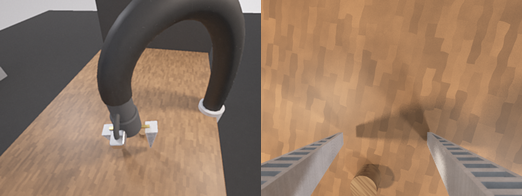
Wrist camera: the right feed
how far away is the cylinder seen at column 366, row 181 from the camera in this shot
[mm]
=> 141 millimeters
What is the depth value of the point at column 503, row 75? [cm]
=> 12.6 centimeters
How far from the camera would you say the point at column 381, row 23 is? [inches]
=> 5.5 inches
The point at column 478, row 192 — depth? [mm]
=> 56 millimeters
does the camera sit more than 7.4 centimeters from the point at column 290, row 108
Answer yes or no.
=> Yes
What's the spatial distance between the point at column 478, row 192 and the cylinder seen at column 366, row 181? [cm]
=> 11.7 centimeters
